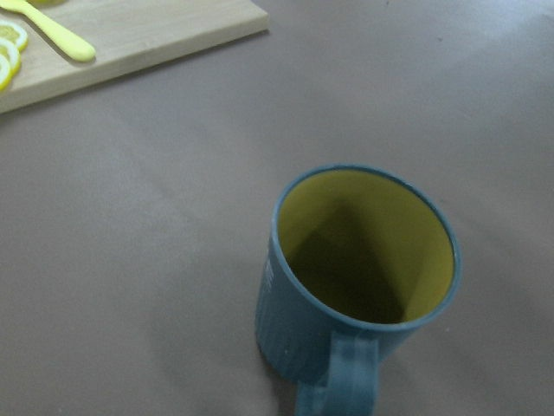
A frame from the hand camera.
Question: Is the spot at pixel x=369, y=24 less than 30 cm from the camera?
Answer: no

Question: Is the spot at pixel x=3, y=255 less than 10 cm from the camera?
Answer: no

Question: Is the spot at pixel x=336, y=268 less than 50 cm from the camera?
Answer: yes

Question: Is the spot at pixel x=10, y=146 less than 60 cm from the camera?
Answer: yes

